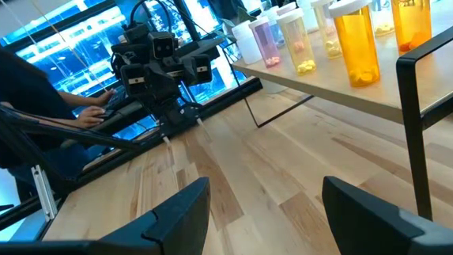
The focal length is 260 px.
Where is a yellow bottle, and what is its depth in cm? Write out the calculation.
Pixel: (349, 12)
Endpoints: (340, 45), (373, 40)
Apparent size = √((373 - 340)² + (45 - 40)²) = 33 px
Actual size ≈ 2.2 cm
Distance from the camera = focal length · actual size / apparent size = 260 · 2.2 / 33 = 17.3 cm
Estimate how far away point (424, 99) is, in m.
0.15
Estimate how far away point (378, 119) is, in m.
0.42
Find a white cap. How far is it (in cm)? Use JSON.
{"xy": [296, 14], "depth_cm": 24.9}
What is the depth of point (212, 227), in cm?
36.1
